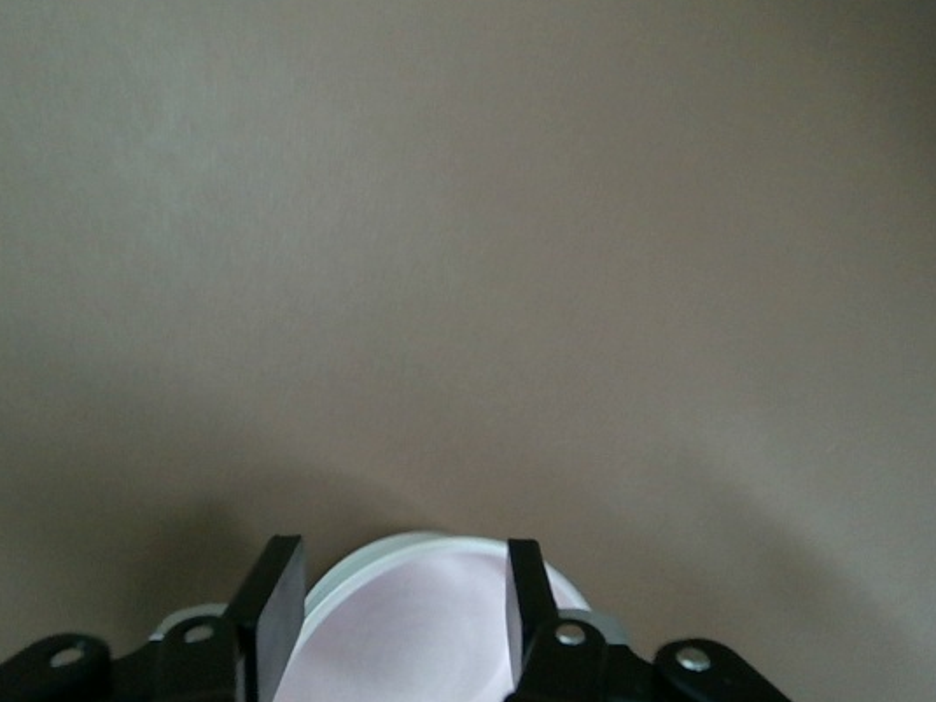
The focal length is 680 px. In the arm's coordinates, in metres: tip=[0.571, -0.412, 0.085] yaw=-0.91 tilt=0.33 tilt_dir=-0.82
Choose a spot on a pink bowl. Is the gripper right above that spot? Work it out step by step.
Pink bowl: pixel (406, 645)
Where the gripper would land: (339, 473)
Offset right in the image ≈ 0.021 m
Offset up in the image ≈ -0.064 m
Image right, in the arm's axes = (cos(yaw), sin(yaw)) = (cos(-0.91), sin(-0.91)) = (0.614, -0.790)
Image up, in the arm's axes = (-sin(yaw), cos(yaw)) = (0.790, 0.614)
Move = offset right × image right + offset up × image up = 0.021 × (0.614, -0.790) + (-0.064) × (0.790, 0.614) = (-0.038, -0.056) m
Target = tip + move = (0.571, -0.412) + (-0.038, -0.056) = (0.533, -0.468) m
Length of the move = √((-0.038)² + (-0.056)²) = 0.068 m
Lined up (within 0.02 m)? 0.068 ≥ 0.02, so no
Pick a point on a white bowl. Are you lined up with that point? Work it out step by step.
White bowl: pixel (331, 575)
Where the gripper would land: (339, 473)
Offset right in the image ≈ -0.007 m
Offset up in the image ≈ -0.033 m
Image right, in the arm's axes = (cos(yaw), sin(yaw)) = (cos(-0.91), sin(-0.91)) = (0.614, -0.790)
Image up, in the arm's axes = (-sin(yaw), cos(yaw)) = (0.790, 0.614)
Move = offset right × image right + offset up × image up = -0.007 × (0.614, -0.790) + (-0.033) × (0.790, 0.614) = (-0.030, -0.015) m
Target = tip + move = (0.571, -0.412) + (-0.030, -0.015) = (0.541, -0.427) m
Length of the move = √((-0.030)² + (-0.015)²) = 0.034 m
Lined up (within 0.02 m)? 0.034 ≥ 0.02, so no
